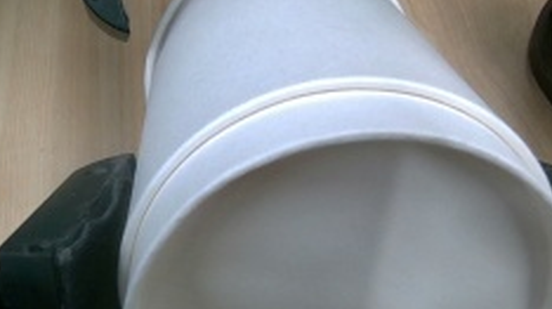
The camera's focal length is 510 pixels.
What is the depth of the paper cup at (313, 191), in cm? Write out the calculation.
Physical span: about 5.4 cm
Opposite edges: (134, 193), (547, 189)
Apparent span = sqrt((547 - 134)^2 + (193 - 189)^2) = 413 px
Depth = focal length * physical span / apparent span = 510 * 5.4 / 413 = 6.7 cm
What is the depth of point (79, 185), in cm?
8.3
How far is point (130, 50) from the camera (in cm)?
28.6
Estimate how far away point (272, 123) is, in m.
0.063
